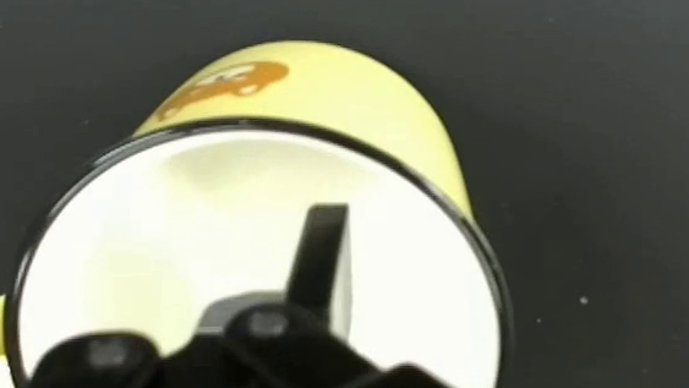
Out of pixel <481, 322> and pixel <23, 202>, the one further from the camera is pixel <23, 202>.
Out of pixel <175, 239> and pixel <484, 186>, the one further from the camera is pixel <484, 186>.
Out of pixel <551, 185> and pixel <143, 228>, the one further from the camera is pixel <551, 185>.
Pixel <23, 202> and pixel <481, 322> are 149 millimetres apart.
Pixel <573, 58> appears at a camera distance of 238 millimetres.
distance from pixel <551, 185> to pixel <175, 239> is roughly 118 millimetres
